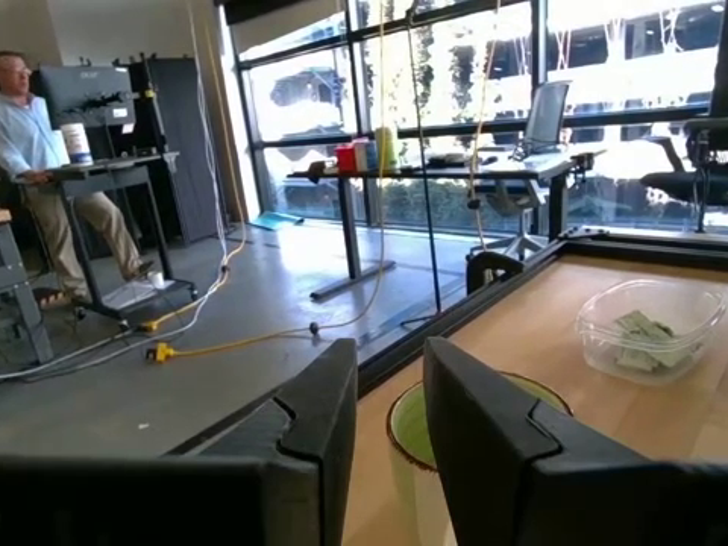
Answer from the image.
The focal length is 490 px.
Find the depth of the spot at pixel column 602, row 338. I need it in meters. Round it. 0.4
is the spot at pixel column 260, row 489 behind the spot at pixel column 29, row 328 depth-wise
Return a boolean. false
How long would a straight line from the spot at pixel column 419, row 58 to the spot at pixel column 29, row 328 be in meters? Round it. 3.2
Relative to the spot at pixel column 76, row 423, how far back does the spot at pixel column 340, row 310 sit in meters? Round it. 0.9
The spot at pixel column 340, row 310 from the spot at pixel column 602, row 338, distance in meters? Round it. 2.5
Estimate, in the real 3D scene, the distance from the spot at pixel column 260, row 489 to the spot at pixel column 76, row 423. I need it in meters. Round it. 2.4
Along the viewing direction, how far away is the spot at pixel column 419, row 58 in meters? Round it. 3.7
